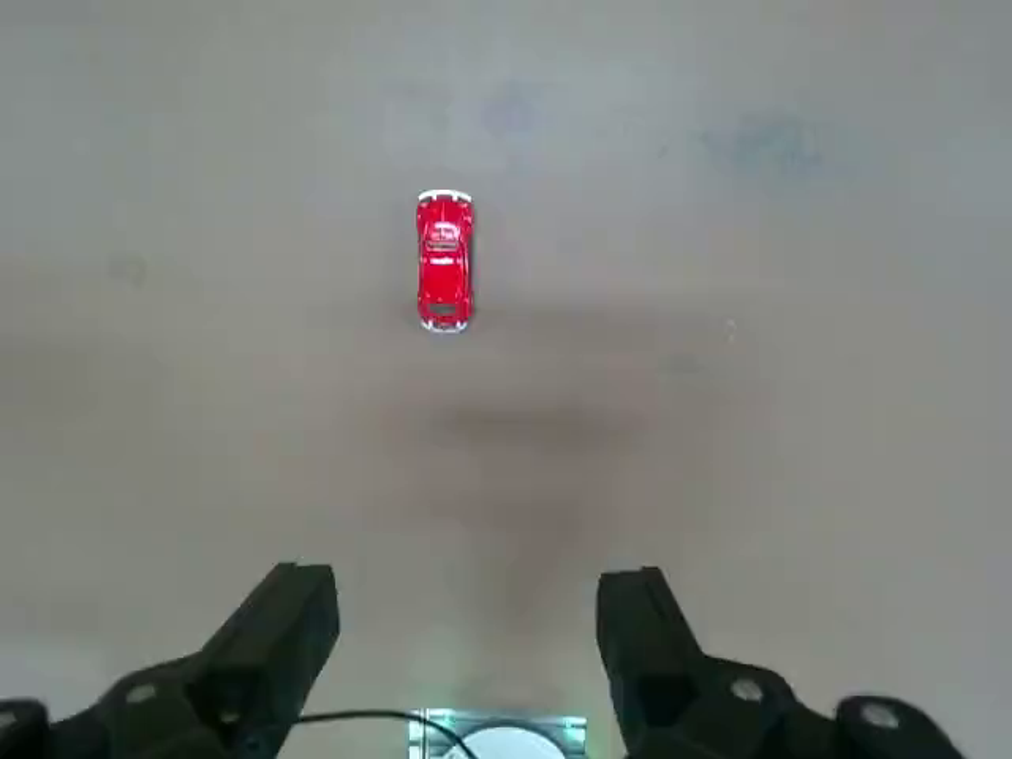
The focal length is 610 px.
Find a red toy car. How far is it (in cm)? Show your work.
Position in the image: (445, 217)
Endpoints: (444, 190), (444, 332)
Size in pixels = 332 - 190 = 142 px
Physical size ≈ 11.7 cm
Distance = focal length * physical size / size in pixels = 610 * 11.7 / 142 = 50.3 cm
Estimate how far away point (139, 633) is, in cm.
65.0
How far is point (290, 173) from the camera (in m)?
0.50
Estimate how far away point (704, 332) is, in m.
0.54
